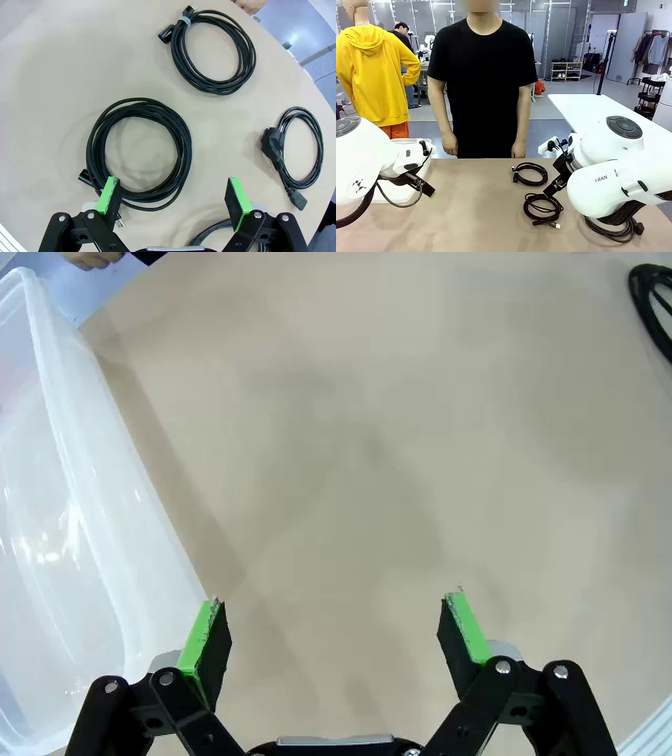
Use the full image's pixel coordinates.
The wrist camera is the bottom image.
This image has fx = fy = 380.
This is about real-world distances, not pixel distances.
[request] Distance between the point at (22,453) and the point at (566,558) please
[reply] 471 mm
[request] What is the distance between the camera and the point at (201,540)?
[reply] 254 mm
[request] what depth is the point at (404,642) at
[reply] 233 mm
